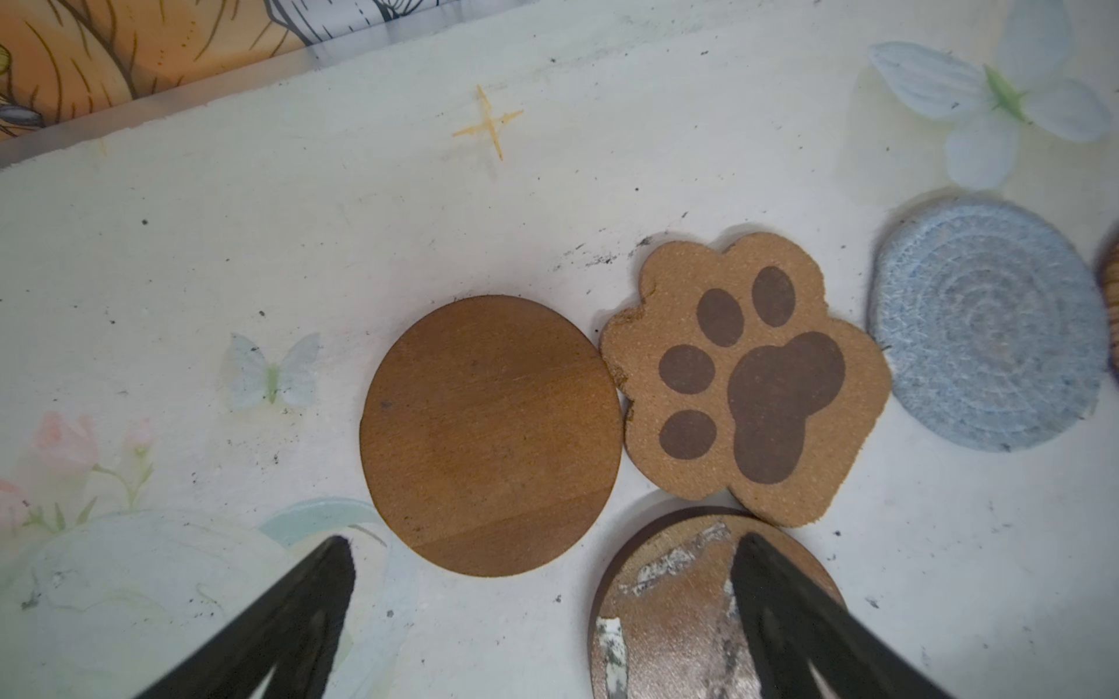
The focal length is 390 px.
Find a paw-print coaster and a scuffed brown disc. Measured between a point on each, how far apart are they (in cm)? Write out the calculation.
Paw-print coaster: pixel (755, 384), depth ≈ 17.3 cm
Scuffed brown disc: pixel (491, 420), depth ≈ 16.7 cm
Gap in the image plane ≈ 11.7 cm
Depth gap = 17.3 - 16.7 = 0.6 cm
Total distance = √(gap in the image plane² + depth gap²) = √(11.7² + 0.6²) = 11.7 cm
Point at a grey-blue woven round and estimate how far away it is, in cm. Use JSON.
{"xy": [988, 316], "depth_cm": 17.8}
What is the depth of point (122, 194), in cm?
18.4
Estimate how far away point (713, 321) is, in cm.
17.6
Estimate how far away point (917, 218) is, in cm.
18.3
